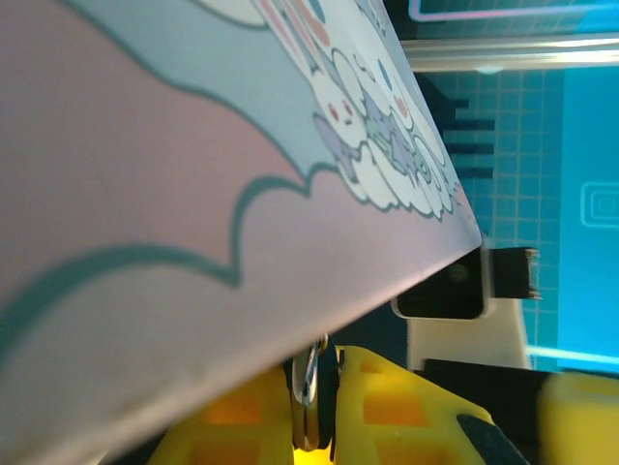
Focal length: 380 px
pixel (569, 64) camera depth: 63.4 cm
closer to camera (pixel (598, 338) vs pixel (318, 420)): Pixel (318, 420)
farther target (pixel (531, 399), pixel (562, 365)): Pixel (562, 365)
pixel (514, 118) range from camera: 65.1 cm
